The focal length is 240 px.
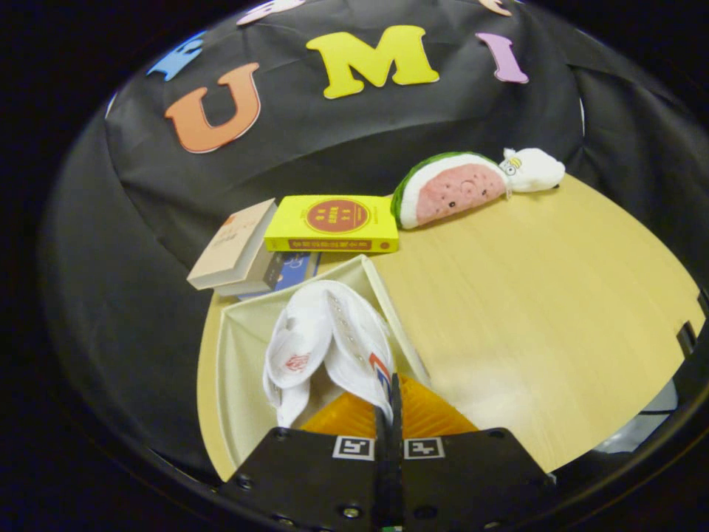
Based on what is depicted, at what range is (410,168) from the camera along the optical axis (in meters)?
0.676

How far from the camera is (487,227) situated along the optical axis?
1.485ft

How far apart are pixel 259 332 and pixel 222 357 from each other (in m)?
0.072

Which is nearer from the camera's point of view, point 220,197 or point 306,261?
point 306,261

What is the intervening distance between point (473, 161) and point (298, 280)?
46.0cm

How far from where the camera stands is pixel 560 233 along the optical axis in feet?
1.198

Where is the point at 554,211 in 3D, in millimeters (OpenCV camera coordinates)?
(479, -161, 414)

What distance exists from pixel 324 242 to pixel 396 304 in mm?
190

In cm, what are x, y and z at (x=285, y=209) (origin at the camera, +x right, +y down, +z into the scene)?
(-16.0, -14.5, 51.1)

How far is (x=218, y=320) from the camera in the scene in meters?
0.501

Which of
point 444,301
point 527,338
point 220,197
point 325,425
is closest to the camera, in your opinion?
point 325,425

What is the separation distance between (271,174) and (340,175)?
211 mm

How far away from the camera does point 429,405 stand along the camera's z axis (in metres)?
0.094

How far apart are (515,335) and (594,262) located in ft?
0.863

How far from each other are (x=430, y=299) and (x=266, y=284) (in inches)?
12.07

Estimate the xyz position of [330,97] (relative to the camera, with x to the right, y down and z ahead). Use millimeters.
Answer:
(-99, -541, 504)

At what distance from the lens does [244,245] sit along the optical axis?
0.450 metres

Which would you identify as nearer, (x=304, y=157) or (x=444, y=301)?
(x=444, y=301)

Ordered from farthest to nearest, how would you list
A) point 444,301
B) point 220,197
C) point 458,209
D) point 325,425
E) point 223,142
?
point 220,197
point 223,142
point 458,209
point 444,301
point 325,425

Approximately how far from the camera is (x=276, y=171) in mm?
632

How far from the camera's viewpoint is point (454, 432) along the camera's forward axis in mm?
67

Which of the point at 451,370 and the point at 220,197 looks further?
the point at 220,197

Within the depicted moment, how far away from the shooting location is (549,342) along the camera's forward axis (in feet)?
0.747
